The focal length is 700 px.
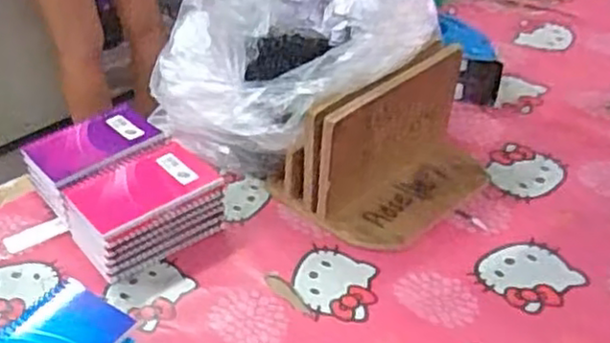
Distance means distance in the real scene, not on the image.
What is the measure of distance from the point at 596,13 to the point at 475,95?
0.267 metres

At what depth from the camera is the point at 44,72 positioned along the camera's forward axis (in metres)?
1.825

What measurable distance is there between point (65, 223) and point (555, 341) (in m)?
0.450

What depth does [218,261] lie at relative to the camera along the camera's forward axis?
2.143 ft

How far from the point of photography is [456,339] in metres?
0.603

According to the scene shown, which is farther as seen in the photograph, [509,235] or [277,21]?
[277,21]

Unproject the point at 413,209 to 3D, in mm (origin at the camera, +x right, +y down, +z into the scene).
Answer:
(100, 38, 716)

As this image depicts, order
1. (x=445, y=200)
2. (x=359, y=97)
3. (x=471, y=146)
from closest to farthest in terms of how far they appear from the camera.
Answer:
1. (x=359, y=97)
2. (x=445, y=200)
3. (x=471, y=146)

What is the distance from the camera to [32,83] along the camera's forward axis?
1.844m

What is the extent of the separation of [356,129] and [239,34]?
0.233 meters

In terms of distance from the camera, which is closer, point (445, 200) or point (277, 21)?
point (445, 200)

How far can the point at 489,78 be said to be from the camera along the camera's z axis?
88.4 centimetres

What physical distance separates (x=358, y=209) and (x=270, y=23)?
256 mm

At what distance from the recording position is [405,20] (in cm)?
68.6

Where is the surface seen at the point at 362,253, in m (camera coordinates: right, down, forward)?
(0.049, 0.077, 0.677)

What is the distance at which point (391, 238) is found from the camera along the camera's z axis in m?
0.690

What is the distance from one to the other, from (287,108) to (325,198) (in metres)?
0.099

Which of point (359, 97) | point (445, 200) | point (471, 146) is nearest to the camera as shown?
point (359, 97)

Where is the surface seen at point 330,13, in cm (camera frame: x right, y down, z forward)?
(2.2, -17.0, 79.2)

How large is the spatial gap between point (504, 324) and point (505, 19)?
53.8 centimetres

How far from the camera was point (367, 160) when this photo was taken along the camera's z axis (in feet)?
2.307

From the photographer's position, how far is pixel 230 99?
67.0cm
